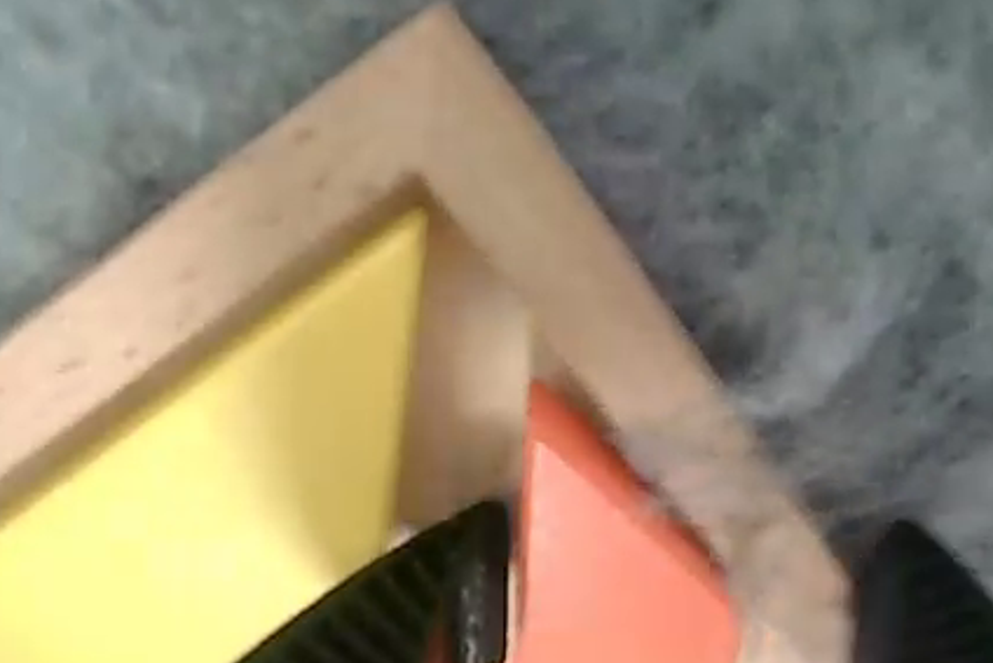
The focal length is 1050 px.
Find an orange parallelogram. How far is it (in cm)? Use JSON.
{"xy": [619, 643], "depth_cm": 11.6}
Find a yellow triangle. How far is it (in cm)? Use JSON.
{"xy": [162, 535], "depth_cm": 10.9}
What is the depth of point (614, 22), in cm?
9.5
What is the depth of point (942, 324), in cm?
11.0
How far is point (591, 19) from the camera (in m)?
0.095
